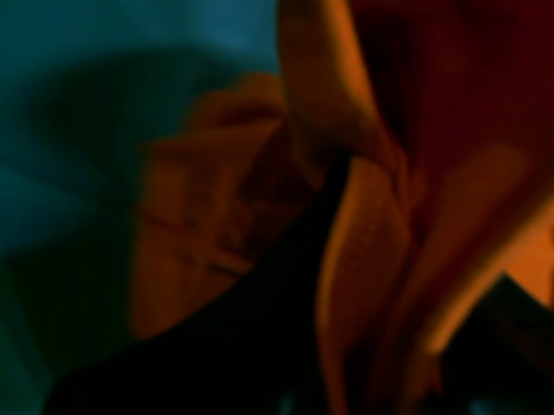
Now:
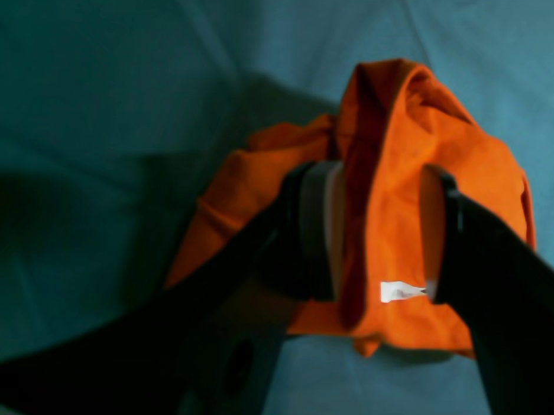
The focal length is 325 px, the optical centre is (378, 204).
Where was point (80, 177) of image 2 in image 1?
[39, 188]
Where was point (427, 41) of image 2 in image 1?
out of view
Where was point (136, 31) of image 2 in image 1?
[73, 19]
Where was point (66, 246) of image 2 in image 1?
[36, 261]
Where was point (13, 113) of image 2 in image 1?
out of view
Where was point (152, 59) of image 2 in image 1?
[94, 48]
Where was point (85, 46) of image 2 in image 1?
[27, 47]
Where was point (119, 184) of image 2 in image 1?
[77, 192]
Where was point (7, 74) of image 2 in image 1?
out of view
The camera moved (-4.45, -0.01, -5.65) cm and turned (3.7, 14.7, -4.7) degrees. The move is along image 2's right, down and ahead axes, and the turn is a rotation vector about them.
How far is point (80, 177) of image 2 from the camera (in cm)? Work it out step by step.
Match in image 1: (39, 188)
Lens distortion: too large to triangulate
Depth ≈ 16.6 cm
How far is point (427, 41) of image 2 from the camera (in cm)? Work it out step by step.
Match in image 1: out of view, so can't triangulate
Depth ≈ 25.0 cm
